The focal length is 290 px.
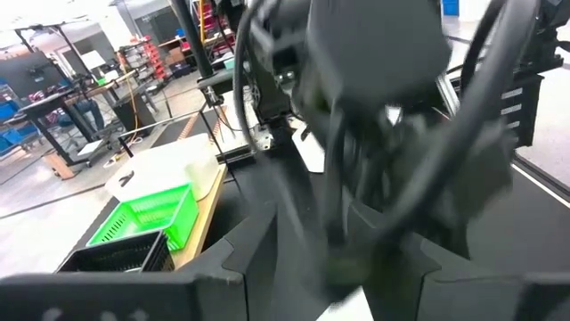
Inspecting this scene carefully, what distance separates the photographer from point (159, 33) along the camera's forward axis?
4.185 m

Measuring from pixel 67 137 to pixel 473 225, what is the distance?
4359 mm

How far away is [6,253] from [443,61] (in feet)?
10.769

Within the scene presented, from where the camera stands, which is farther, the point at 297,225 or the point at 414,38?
the point at 297,225

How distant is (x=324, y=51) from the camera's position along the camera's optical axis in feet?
0.411

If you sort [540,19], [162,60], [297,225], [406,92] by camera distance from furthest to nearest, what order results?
[162,60] > [540,19] > [297,225] > [406,92]

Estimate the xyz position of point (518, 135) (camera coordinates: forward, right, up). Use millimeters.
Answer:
(700, 567, 66)

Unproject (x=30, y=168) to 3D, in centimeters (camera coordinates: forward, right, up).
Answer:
(405.6, -365.5, -7.2)

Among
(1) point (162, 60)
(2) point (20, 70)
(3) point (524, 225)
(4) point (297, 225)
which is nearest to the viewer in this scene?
(3) point (524, 225)

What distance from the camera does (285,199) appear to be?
545mm

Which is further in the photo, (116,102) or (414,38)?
(116,102)

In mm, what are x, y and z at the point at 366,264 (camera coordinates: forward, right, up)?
(88, 24, -31)

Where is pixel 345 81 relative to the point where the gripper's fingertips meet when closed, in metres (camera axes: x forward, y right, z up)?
(0.013, 0.014, 0.054)

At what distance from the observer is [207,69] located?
3.341ft

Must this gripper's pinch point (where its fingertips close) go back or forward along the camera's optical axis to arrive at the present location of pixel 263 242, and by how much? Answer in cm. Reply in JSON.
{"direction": "back", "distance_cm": 3.5}

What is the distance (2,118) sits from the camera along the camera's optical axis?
337.8 centimetres

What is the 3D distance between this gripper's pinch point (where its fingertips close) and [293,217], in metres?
0.393

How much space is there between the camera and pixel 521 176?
41.3 centimetres

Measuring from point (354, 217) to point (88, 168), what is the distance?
411.1cm

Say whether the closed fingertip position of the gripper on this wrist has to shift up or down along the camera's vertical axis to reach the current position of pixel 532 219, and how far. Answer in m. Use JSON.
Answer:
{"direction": "down", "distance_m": 0.051}

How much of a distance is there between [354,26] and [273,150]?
599mm

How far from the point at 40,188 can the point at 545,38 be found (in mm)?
4510

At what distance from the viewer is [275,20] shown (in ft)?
0.676

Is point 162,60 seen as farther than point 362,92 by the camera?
Yes

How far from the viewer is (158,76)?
4157 millimetres

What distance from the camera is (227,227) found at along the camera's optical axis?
53.0 cm

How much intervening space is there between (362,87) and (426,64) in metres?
0.029
